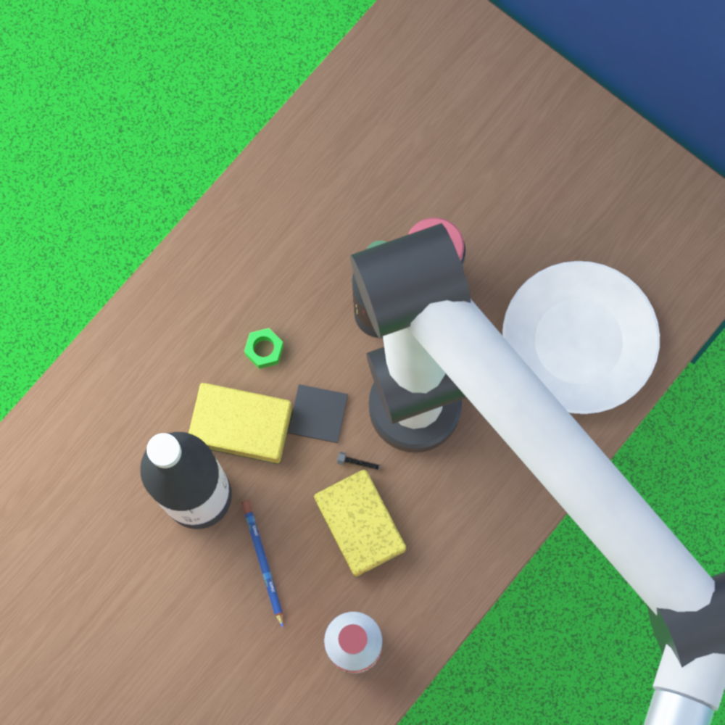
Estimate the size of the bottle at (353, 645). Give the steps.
Actual span ≈ 6.2 cm
Edges: (353, 612), (353, 673)
Span in the image = 673 - 612 = 61 px
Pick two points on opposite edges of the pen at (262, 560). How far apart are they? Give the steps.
Actual span ≈ 14.2 cm
Edges: (245, 501), (282, 625)
Span in the image = sqrt((282 - 245)^2 + (625 - 501)^2) = 129 px
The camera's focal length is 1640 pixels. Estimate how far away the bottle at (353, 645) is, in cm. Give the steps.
Distance from the camera = focal length * actual span / span in the image = 1640 * 6.2 / 61 = 166.7 cm
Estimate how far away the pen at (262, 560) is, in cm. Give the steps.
Distance from the camera = focal length * actual span / span in the image = 1640 * 14.2 / 129 = 180.5 cm
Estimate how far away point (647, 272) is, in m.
1.878
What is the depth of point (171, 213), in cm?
263.2
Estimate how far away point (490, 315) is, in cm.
186.8
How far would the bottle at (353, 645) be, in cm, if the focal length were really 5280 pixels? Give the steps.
Distance from the camera = focal length * actual span / span in the image = 5280 * 6.2 / 61 = 536.7 cm
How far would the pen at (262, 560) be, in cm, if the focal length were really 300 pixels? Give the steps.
Distance from the camera = focal length * actual span / span in the image = 300 * 14.2 / 129 = 33.0 cm
